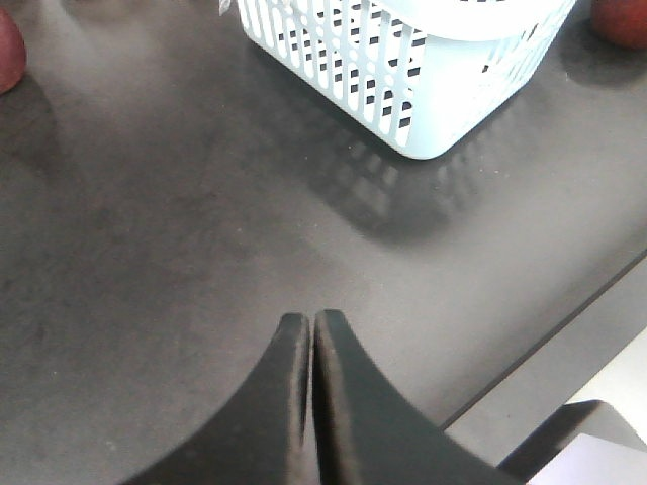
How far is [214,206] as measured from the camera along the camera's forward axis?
0.373 metres

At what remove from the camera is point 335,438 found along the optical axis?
70 millimetres

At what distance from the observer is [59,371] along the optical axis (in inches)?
12.27

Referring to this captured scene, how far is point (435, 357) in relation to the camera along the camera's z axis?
0.313 m

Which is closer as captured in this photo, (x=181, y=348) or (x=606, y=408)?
(x=606, y=408)

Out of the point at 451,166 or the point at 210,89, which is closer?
the point at 451,166

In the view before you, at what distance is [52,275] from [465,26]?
0.306m

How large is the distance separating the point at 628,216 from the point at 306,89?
0.270 m

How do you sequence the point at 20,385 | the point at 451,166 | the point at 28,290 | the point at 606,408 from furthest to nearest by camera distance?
the point at 451,166
the point at 28,290
the point at 20,385
the point at 606,408

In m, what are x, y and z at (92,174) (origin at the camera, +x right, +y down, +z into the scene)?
(-0.170, -0.038, 0.389)

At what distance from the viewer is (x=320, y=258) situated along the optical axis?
0.350 meters

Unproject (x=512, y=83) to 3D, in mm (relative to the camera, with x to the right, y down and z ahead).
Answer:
(156, -108, 383)

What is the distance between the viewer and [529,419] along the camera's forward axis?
0.271 metres

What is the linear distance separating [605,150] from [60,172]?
43.0 centimetres

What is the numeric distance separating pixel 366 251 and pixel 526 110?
0.632 feet

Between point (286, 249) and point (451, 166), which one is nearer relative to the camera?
point (286, 249)

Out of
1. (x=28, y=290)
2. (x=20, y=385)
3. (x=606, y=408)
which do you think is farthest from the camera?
(x=28, y=290)

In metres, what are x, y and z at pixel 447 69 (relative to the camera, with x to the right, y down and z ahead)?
(0.083, -0.093, 0.299)

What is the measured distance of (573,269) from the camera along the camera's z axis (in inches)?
13.45

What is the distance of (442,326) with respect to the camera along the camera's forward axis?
12.70 inches

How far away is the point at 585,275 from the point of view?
13.35 inches

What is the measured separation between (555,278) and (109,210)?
0.322 metres

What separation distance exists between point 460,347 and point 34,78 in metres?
0.419
